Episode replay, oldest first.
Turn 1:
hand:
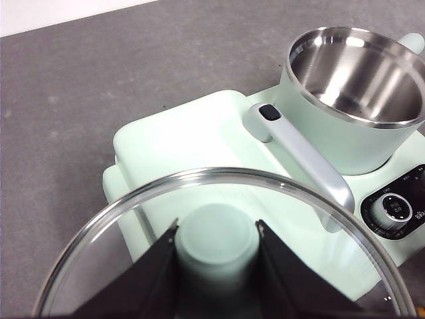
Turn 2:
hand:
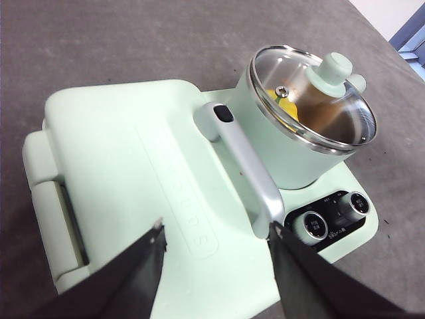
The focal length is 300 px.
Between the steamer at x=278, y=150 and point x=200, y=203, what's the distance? Approximately 10.1 cm.
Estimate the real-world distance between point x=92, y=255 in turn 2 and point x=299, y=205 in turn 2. I get 23.3 cm.
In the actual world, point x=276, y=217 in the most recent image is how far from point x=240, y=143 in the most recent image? Best guess: 7.5 cm.
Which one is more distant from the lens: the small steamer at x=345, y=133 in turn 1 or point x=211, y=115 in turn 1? My answer is point x=211, y=115 in turn 1.
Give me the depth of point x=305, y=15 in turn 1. Looks like 63.6 cm.
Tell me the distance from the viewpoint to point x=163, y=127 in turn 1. Maybe 32.7 cm.
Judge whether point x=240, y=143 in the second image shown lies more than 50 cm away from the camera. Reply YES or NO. NO
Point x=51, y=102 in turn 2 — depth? Close to 27.6 cm.
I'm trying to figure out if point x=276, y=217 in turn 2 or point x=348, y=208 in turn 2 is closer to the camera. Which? The closer one is point x=276, y=217 in turn 2.
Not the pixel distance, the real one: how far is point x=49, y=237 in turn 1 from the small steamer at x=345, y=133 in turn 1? They're about 33.1 cm apart.
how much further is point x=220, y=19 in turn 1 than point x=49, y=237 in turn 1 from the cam Around 27.8 cm deeper.
